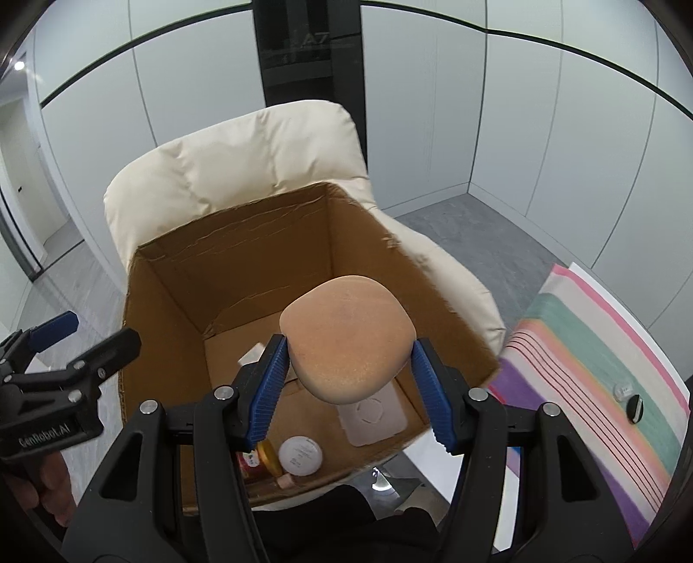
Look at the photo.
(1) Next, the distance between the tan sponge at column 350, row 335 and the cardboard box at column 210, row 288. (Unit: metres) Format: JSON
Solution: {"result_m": 0.325}
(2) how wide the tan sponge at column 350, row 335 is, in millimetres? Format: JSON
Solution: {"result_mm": 58}
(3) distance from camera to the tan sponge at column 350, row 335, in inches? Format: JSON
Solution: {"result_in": 4.5}
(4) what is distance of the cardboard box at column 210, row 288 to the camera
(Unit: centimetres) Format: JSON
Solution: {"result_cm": 36.4}
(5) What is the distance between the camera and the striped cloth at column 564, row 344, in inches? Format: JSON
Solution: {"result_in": 12.7}
